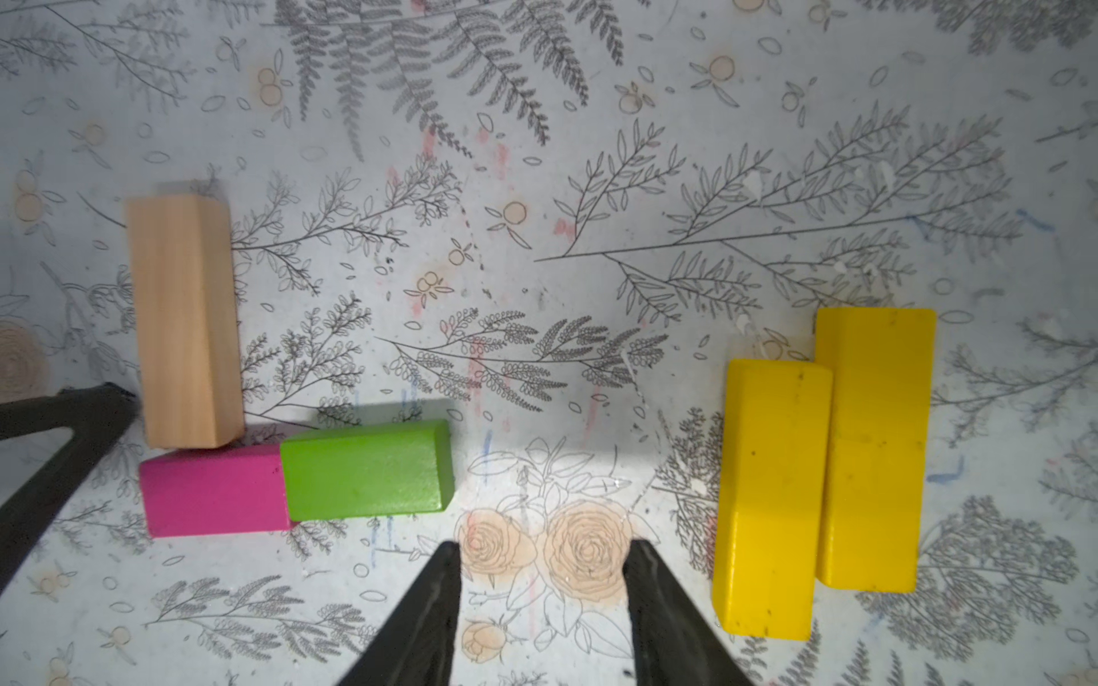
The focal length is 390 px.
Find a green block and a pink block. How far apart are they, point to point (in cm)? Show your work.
Green block: pixel (360, 470), depth ≈ 14.4 cm
Pink block: pixel (211, 491), depth ≈ 14.8 cm
Gap across the image ≈ 6.0 cm
Depth gap = 14.8 - 14.4 = 0.4 cm
Distance = √(gap across the image² + depth gap²) = √(6.0² + 0.4²) = 6.0 cm
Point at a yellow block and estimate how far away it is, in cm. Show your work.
Position in the image: (779, 394)
Opposite edges: (759, 635), (781, 361)
Size in pixels = √((781 - 759)² + (635 - 361)²) = 275 px
Real size ≈ 9.1 cm
Depth = focal length × real size / size in pixels = 390 × 9.1 / 275 = 12.9 cm
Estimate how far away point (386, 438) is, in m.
0.143
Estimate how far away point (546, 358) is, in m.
0.151
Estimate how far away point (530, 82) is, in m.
0.146
